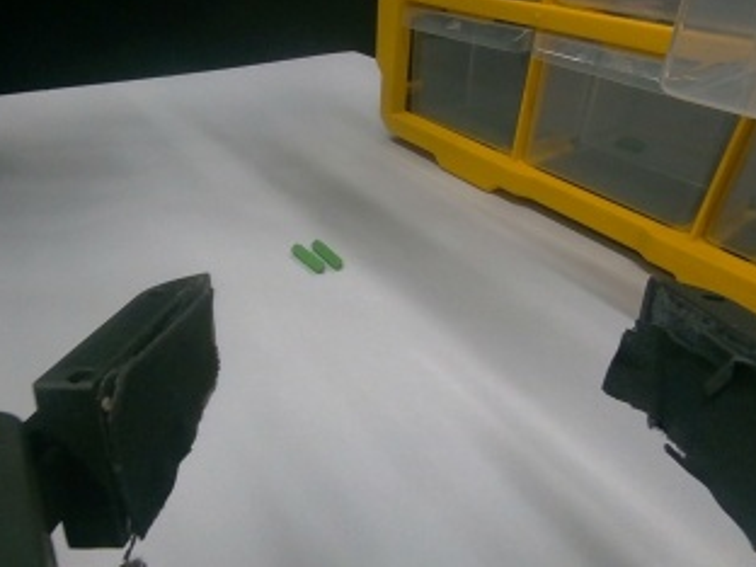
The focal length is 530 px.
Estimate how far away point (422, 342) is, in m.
0.24
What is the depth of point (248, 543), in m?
0.16
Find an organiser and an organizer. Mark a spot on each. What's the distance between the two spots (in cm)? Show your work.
Organiser: pixel (628, 141), depth ~ 28.9 cm
Organizer: pixel (740, 197), depth ~ 25.2 cm
Gap across the image ~ 5.1 cm
Depth gap = 28.9 - 25.2 = 3.7 cm
Straight-line distance = sqrt(gap across the image**2 + depth gap**2) = sqrt(5.1**2 + 3.7**2) = 6.3 cm
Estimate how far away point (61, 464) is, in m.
0.07
